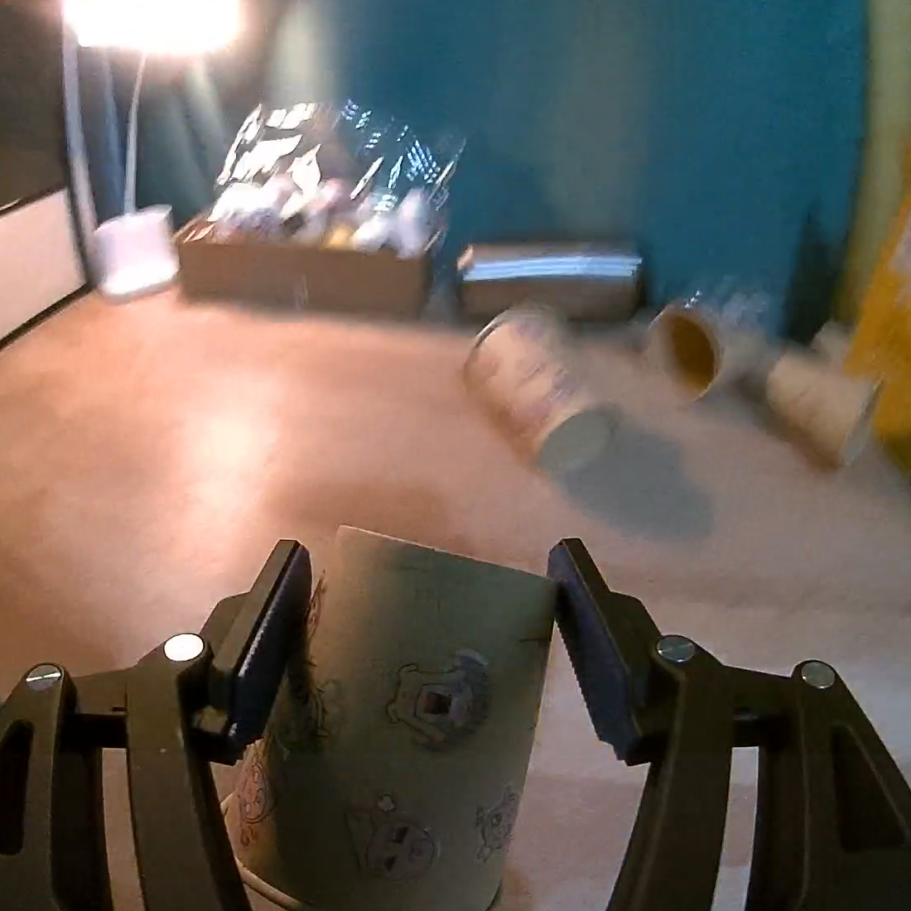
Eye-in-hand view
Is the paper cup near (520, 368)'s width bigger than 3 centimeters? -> Yes
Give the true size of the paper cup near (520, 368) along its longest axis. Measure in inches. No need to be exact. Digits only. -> 4
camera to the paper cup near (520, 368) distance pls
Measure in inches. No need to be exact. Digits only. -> 11
